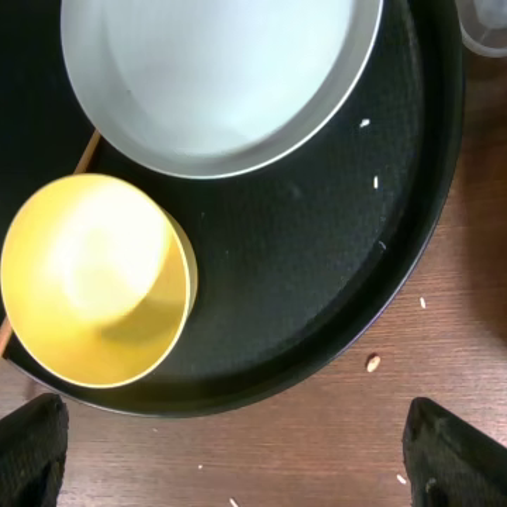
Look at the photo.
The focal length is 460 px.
1. What distance is the bowl at column 97, row 269 from the camera at? No need to be exact.
302 millimeters
2. In this wrist-cam shot, is the bowl at column 97, row 269 right of the fingers? Return a boolean.
false
